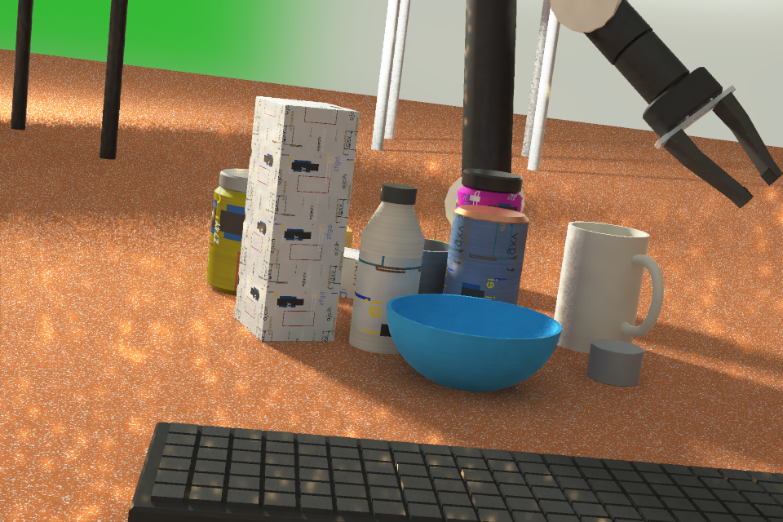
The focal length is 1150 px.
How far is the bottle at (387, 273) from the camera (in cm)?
96.1
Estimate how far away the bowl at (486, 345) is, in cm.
86.8
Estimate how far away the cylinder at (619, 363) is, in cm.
93.7
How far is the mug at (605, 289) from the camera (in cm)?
107.2
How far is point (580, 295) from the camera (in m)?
1.045
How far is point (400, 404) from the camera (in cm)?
83.1
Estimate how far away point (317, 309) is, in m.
0.967
